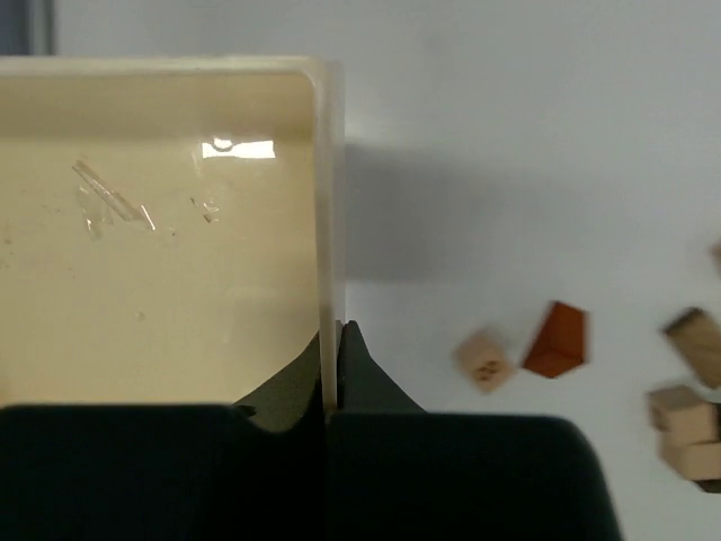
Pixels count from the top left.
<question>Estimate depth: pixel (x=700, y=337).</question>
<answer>31.6 centimeters</answer>
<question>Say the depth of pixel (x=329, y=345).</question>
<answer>11.5 centimeters</answer>
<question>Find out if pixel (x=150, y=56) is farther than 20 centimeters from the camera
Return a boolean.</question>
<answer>true</answer>
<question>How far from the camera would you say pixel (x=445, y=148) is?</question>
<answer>30.5 centimeters</answer>
